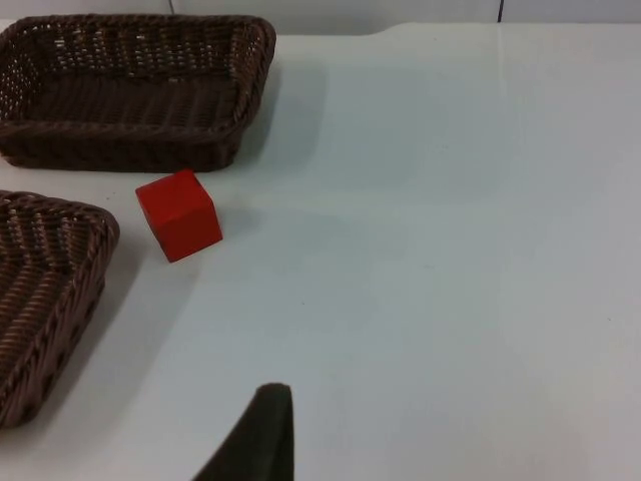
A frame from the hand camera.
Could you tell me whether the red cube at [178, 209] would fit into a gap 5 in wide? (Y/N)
Y
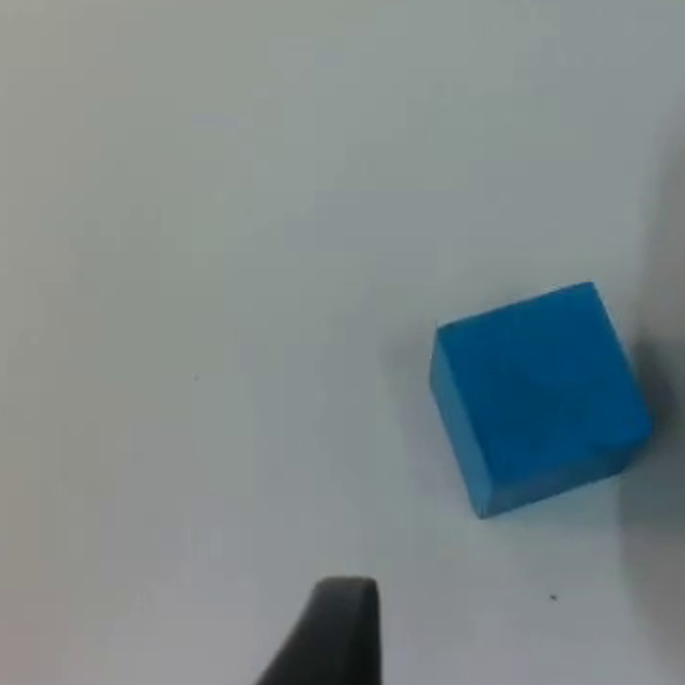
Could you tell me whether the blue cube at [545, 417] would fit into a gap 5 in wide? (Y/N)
Y
